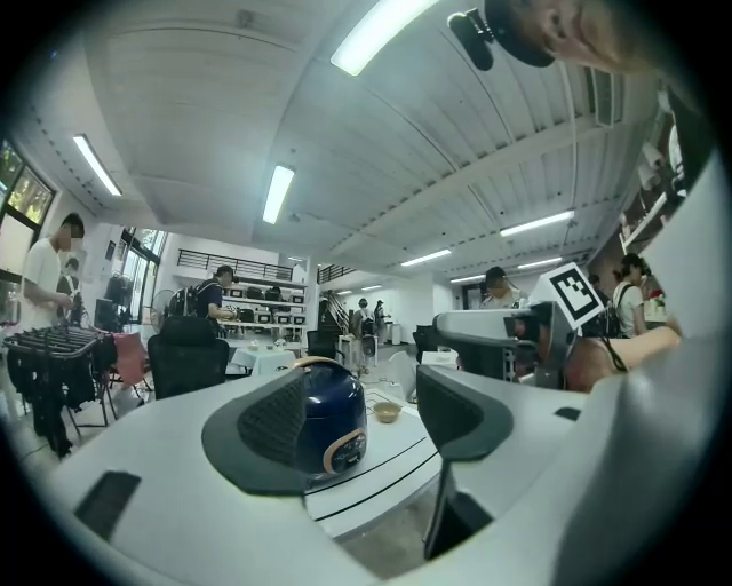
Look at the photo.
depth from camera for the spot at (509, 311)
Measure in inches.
The spot at (509, 311) is at a depth of 5.6 inches.
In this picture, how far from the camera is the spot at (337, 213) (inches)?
From the viewpoint of this photo, the spot at (337, 213) is 107.5 inches away.
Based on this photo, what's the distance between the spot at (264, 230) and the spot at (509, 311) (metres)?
Measured in 3D, the distance from the spot at (264, 230) to the spot at (509, 311) is 3.896 metres.
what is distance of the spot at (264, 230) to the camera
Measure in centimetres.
The camera sees the spot at (264, 230) at a depth of 315.7 centimetres.
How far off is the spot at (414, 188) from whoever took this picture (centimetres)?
The spot at (414, 188) appears at a camera distance of 211.1 centimetres.
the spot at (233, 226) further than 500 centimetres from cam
no
